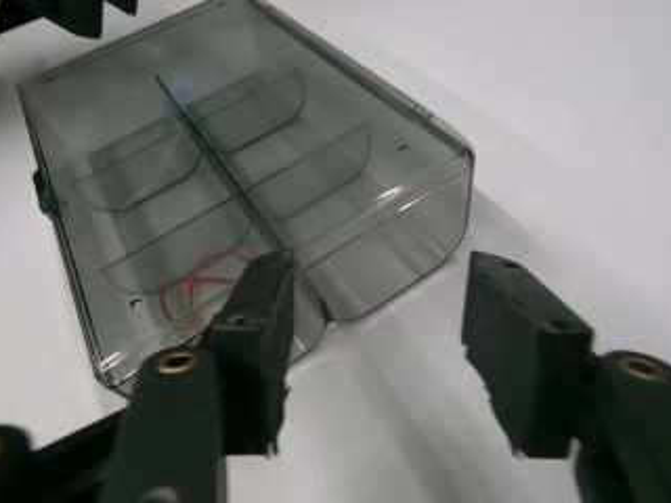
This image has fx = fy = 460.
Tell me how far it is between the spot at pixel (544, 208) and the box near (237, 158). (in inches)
~5.8in
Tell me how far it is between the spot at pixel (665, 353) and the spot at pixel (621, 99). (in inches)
~5.1in
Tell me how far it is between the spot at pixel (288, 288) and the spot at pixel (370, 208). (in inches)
~2.1in
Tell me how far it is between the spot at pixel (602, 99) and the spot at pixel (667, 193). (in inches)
~2.5in
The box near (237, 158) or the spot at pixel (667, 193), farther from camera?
the box near (237, 158)
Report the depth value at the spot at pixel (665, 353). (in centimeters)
~14.1cm
